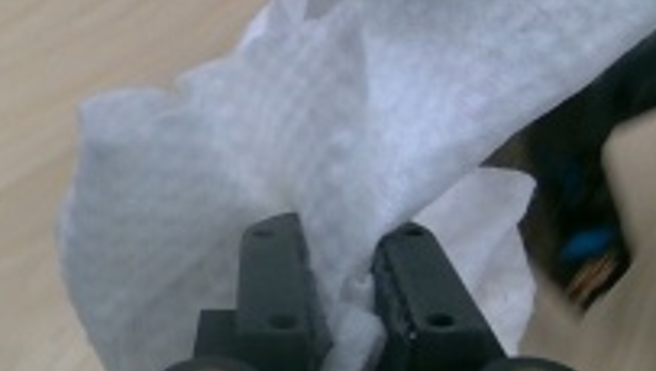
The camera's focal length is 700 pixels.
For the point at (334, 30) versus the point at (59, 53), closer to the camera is the point at (334, 30).
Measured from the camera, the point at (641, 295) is 12.7 in away.
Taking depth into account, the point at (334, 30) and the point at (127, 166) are 1.4 in apart.
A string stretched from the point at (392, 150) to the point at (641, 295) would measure 10.3 in.
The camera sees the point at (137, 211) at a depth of 4.0 in.
